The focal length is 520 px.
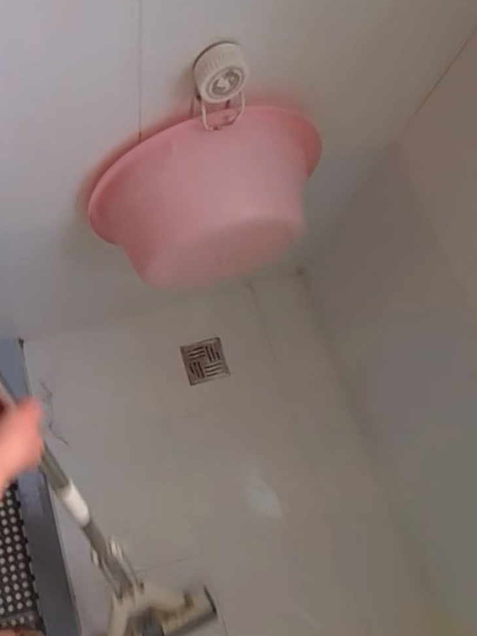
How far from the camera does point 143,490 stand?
122.8 centimetres

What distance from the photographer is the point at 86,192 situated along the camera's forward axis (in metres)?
0.778

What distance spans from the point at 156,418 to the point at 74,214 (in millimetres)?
646

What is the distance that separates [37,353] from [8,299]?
11.98 inches

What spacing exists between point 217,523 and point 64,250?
0.753 meters

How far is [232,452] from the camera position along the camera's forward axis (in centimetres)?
129.2

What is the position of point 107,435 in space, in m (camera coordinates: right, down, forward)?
(-0.348, 0.309, 1.255)

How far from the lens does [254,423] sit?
1312 millimetres

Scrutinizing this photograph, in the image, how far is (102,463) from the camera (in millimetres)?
1231

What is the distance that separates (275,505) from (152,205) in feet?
2.805

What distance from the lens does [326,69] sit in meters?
0.686

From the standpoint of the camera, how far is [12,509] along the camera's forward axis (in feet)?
3.503

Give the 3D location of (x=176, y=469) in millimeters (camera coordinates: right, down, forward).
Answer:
(-171, 389, 1260)

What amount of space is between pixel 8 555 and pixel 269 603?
617 millimetres

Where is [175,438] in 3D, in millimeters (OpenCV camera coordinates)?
(-177, 318, 1286)

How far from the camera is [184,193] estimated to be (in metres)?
0.692

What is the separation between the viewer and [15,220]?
2.625ft
